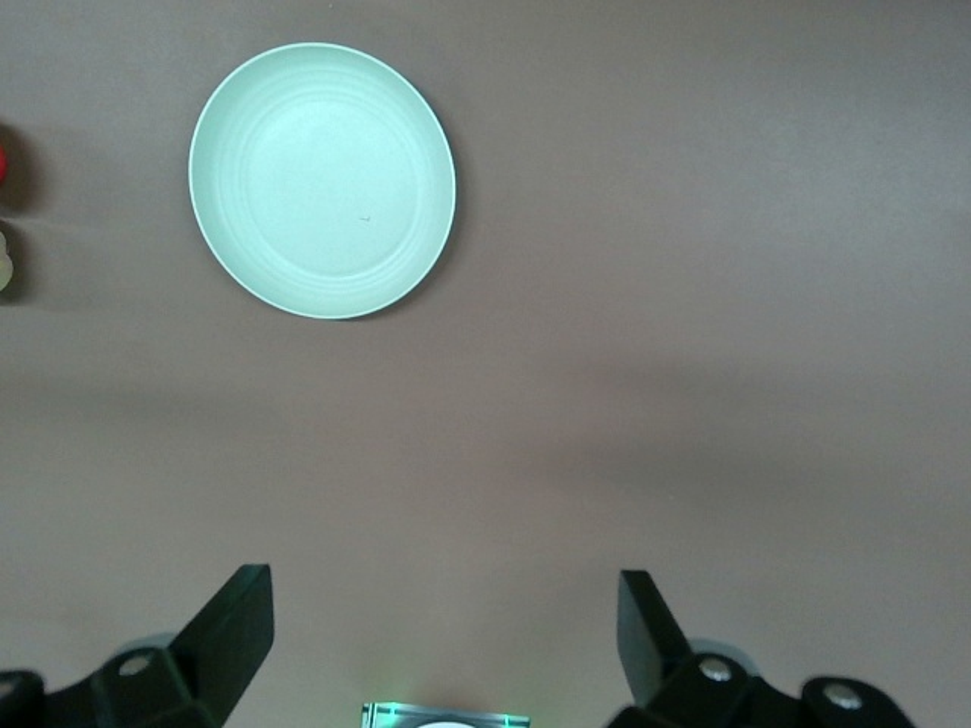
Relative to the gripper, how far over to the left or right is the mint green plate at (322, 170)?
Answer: left 0.13 m
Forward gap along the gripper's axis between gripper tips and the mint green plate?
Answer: 0.38 m
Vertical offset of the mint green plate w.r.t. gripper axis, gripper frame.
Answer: up 0.19 m
